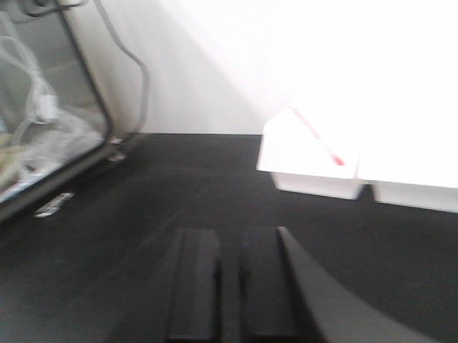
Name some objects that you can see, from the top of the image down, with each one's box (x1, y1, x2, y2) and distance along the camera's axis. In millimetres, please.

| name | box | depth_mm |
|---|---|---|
| small white plastic piece | [37, 94, 59, 123] | 825 |
| white box | [258, 108, 362, 199] | 593 |
| white box | [374, 181, 458, 213] | 441 |

